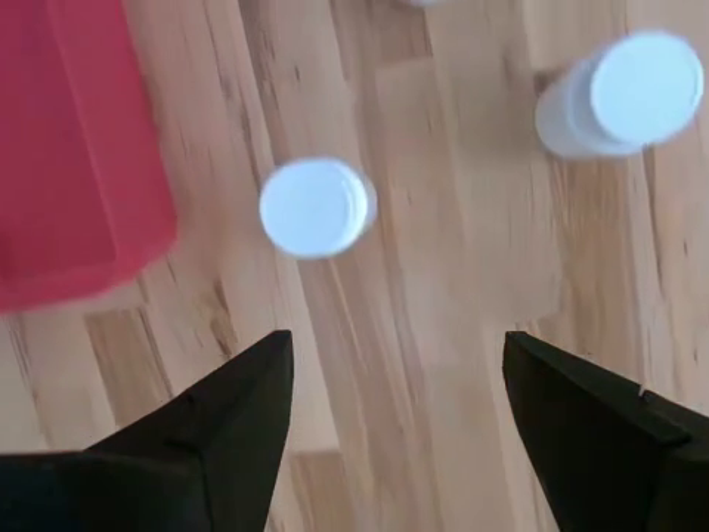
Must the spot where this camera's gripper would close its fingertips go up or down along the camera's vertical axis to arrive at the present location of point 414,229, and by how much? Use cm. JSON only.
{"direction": "up", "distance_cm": 3.7}

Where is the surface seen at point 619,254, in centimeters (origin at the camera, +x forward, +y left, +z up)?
(23.3, -12.9, 0.5)

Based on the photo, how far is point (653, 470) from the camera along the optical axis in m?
0.060

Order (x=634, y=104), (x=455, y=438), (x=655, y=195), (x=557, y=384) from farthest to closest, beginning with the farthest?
(x=455, y=438)
(x=655, y=195)
(x=634, y=104)
(x=557, y=384)

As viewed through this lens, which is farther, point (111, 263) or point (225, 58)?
point (111, 263)

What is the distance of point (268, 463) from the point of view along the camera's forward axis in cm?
8.6

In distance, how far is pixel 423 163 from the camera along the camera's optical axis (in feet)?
0.781

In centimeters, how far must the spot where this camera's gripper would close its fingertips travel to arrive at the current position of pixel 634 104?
11.9

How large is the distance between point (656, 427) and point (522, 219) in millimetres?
184

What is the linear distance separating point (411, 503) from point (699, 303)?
0.183 meters

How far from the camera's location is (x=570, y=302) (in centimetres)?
24.0

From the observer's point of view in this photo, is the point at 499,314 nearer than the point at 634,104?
No

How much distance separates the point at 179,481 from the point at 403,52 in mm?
222

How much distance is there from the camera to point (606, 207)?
23.0 centimetres

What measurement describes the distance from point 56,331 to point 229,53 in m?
0.187

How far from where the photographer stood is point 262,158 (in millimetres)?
248

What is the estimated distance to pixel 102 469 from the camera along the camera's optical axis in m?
0.041

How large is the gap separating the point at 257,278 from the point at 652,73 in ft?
0.640

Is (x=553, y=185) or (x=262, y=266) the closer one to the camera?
(x=553, y=185)

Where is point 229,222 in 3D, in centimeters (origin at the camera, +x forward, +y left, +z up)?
(25.6, 6.6, 2.3)

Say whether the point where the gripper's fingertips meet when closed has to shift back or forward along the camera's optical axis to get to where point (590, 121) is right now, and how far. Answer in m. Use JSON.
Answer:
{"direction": "forward", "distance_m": 0.058}

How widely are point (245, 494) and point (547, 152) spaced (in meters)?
0.210

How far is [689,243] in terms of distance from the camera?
228 millimetres

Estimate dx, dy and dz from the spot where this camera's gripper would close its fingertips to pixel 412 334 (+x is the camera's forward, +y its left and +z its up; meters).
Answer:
(0.144, -0.020, -0.018)

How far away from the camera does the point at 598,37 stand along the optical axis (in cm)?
21.8

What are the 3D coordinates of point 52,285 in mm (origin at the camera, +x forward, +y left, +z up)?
(276, 174, -11)

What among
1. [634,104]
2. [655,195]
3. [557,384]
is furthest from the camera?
[655,195]
